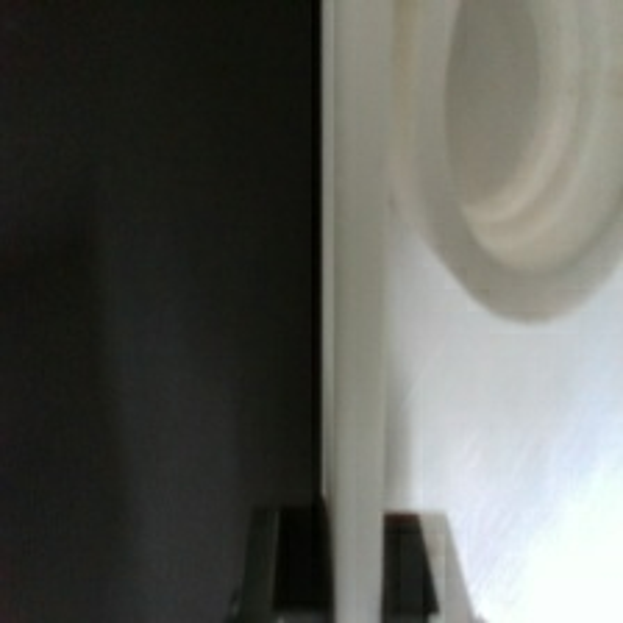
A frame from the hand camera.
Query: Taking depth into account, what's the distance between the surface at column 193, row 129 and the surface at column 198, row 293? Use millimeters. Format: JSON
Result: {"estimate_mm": 20}
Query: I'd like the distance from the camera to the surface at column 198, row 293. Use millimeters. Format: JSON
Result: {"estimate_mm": 100}
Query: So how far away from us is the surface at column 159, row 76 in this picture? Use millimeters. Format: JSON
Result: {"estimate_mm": 94}
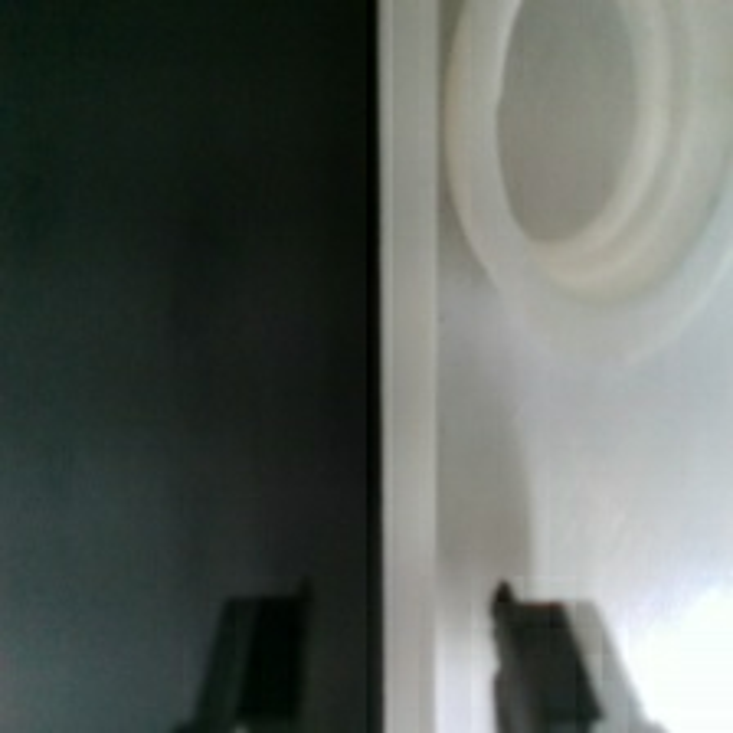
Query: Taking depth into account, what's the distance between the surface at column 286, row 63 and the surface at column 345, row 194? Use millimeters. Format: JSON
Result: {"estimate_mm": 16}
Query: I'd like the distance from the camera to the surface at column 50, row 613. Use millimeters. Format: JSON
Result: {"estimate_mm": 105}
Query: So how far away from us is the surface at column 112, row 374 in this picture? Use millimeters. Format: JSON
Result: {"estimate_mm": 98}
